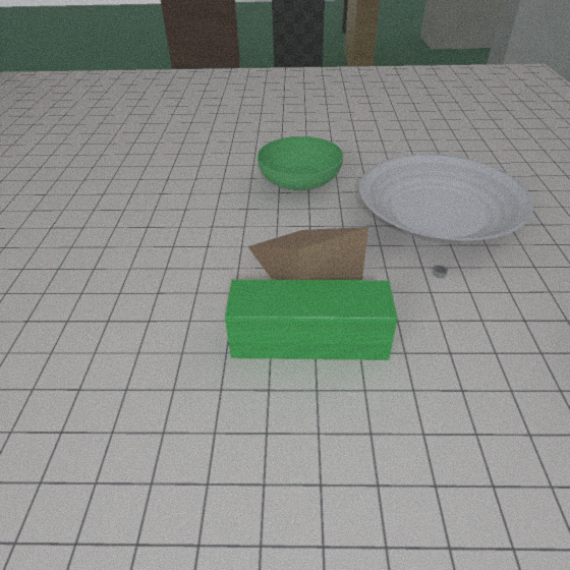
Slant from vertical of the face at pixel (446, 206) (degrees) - 90 degrees
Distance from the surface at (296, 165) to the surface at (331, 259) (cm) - 21.4 cm
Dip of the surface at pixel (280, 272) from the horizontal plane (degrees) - 90 degrees
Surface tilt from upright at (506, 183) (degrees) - 52 degrees
